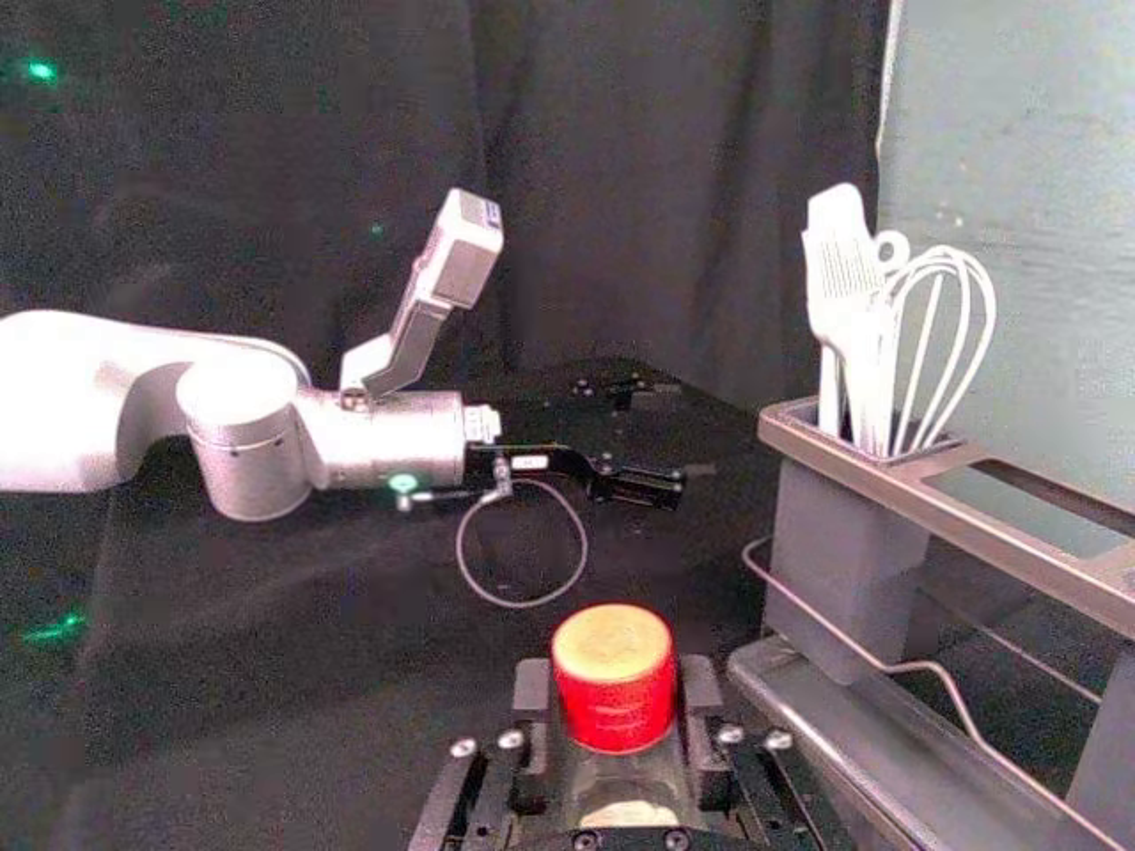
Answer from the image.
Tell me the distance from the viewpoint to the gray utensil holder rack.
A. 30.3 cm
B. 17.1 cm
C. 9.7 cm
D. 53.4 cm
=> A.
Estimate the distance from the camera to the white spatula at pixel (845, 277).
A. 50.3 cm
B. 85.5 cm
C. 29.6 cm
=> C.
